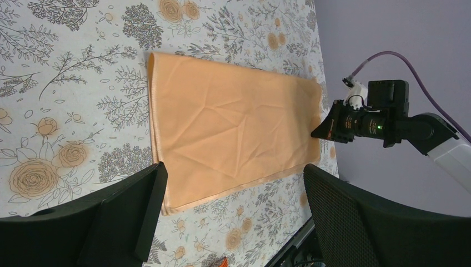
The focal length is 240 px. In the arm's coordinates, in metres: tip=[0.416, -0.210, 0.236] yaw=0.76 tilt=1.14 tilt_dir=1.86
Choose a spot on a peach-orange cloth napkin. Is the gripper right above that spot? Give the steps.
Peach-orange cloth napkin: pixel (236, 113)
Going straight down, the gripper lands at: (112, 159)
Gap right in the picture ≈ 0.218 m
Gap up in the picture ≈ 0.085 m
Picture right, in the arm's axes = (cos(yaw), sin(yaw)) = (cos(0.76), sin(0.76)) = (0.725, 0.689)
Picture up, in the arm's axes = (-sin(yaw), cos(yaw)) = (-0.689, 0.725)
Move = gap right * picture right + gap up * picture up = 0.218 * (0.725, 0.689) + 0.085 * (-0.689, 0.725) = (0.099, 0.212) m
Goal = tip + move = (0.416, -0.210) + (0.099, 0.212) = (0.515, 0.002) m
Distance to move = sqrt(0.099^2 + 0.212^2) = 0.234 m
Lined up (within 0.02 m)? 0.234 >= 0.02, so no
